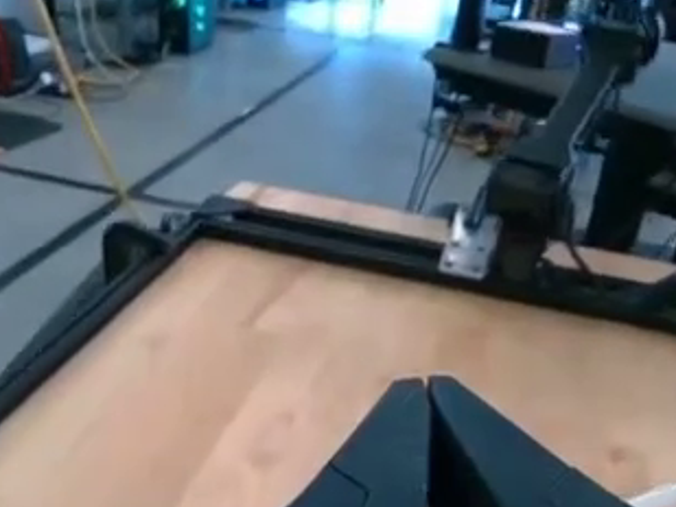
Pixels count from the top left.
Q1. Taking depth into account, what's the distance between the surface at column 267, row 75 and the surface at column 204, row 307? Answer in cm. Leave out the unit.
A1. 392.0

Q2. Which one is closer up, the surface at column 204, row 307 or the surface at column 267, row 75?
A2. surface at column 204, row 307

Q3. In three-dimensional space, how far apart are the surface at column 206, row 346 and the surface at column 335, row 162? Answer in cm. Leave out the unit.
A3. 264.9

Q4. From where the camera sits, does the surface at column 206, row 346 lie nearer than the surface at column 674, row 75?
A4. yes

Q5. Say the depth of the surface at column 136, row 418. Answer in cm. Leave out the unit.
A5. 55.2

